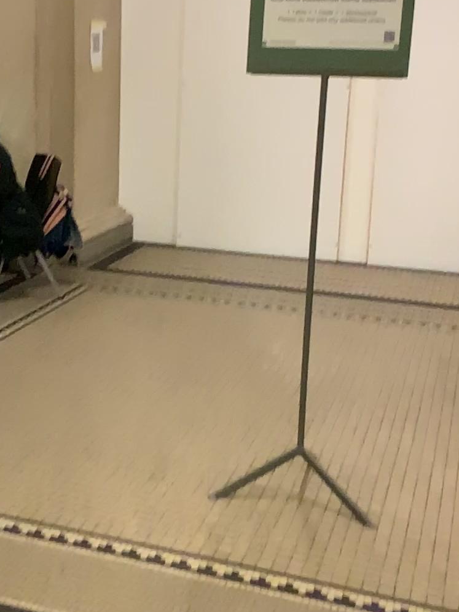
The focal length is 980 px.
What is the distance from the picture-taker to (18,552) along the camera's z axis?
2.93 metres

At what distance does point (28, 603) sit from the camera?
267 cm

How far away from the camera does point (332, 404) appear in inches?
169

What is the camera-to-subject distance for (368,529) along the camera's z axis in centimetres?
322

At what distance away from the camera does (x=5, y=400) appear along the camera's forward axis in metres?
4.14

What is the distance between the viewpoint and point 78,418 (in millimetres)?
3986

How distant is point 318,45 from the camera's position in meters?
3.03

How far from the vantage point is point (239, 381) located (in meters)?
4.52

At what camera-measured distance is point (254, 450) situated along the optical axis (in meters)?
3.78
